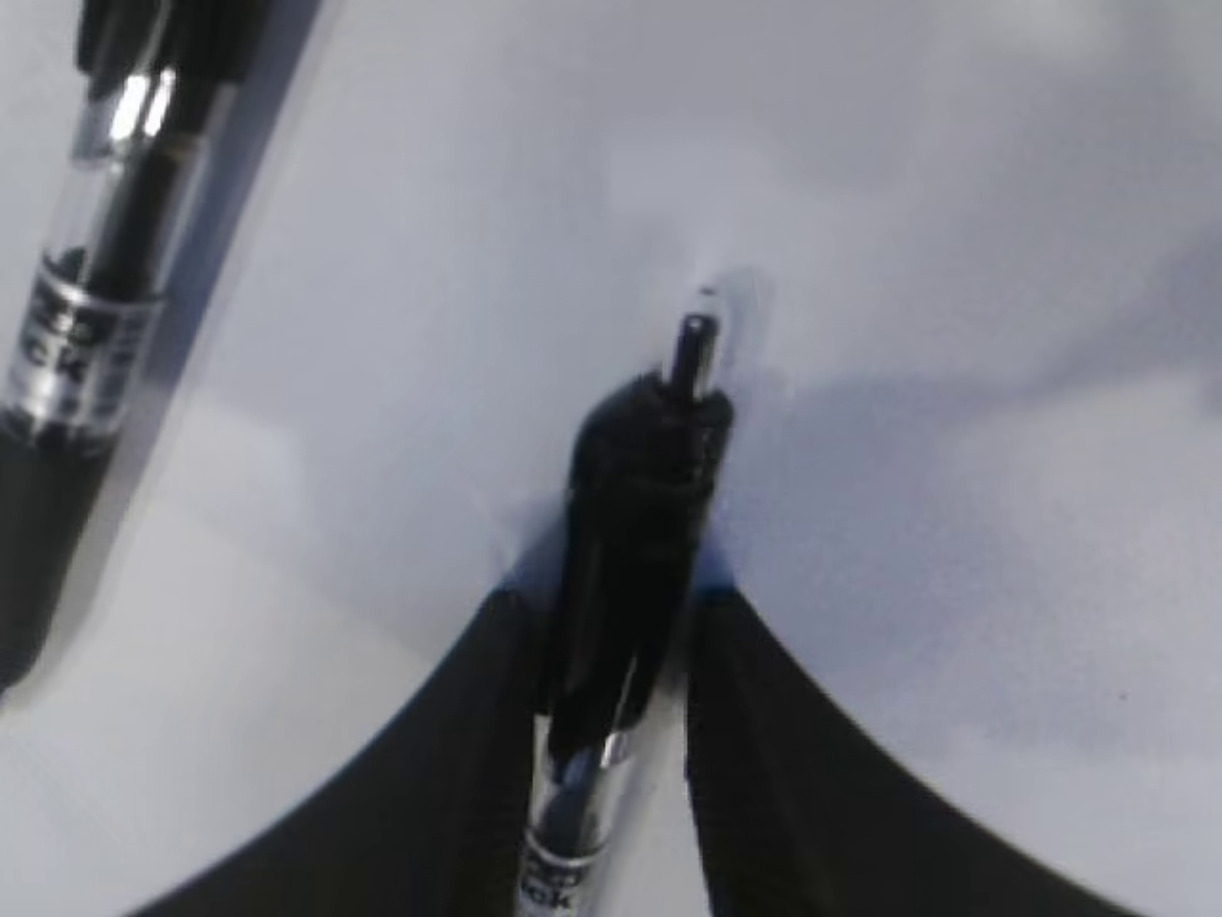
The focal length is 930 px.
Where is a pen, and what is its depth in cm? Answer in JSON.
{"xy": [652, 444], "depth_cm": 9.8}
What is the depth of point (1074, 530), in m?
0.110
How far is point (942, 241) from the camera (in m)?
0.095
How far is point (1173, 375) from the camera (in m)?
0.101
